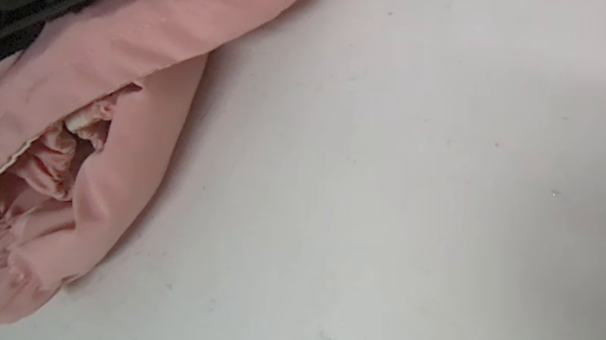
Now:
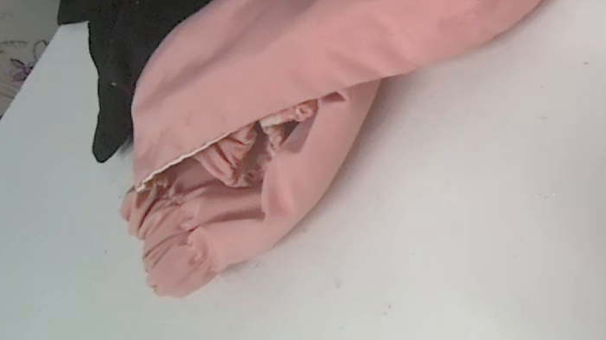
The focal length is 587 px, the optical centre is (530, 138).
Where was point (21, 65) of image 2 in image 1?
out of view
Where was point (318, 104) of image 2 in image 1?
[116, 98]
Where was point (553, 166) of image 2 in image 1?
[360, 127]
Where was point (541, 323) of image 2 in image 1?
[349, 294]
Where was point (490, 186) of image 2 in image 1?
[305, 158]
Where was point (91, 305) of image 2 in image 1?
out of view
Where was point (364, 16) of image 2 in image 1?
out of view
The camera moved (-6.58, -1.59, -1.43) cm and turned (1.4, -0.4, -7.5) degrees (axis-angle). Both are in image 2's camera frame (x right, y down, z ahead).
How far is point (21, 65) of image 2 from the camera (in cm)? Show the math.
Match in image 1: out of view, so can't triangulate
Depth by eye: about 49.7 cm
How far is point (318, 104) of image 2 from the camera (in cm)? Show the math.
Match in image 1: (116, 98)
Lens distortion: small
With the camera's turn undone = (116, 98) rotated by (-1.4, 0.4, 7.5) degrees = (131, 60)
Parallax in x = 131 - 318 = -187 px
Pixels from centre = 131 - 530 = -399 px
Depth = (focal length * move right - pixels from centre * move ahead) / parallax = (587 * (-6.58) - (-399) * (-1.43)) / (-187) = (-3862.46 - 570.57) / (-187) = -4433.03 / (-187) = 23.7 cm
